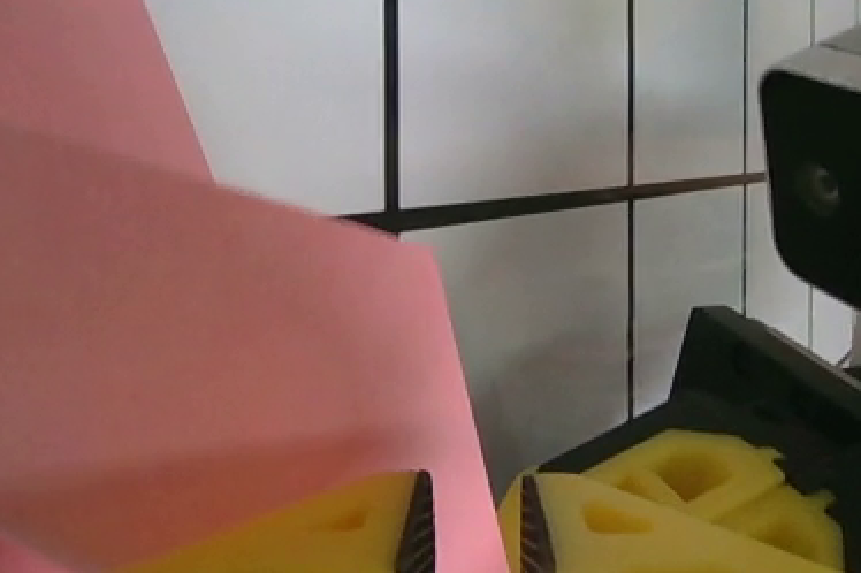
Q: My fingers need to get to the paper near (x=33, y=318). Left or right, up or down, forward or back, by how much each?
Options: 0.048 meters to the left, 0.016 meters up and 0.011 meters forward | 0.048 meters to the right, 0.016 meters up and 0.011 meters forward
A: 0.048 meters to the left, 0.016 meters up and 0.011 meters forward
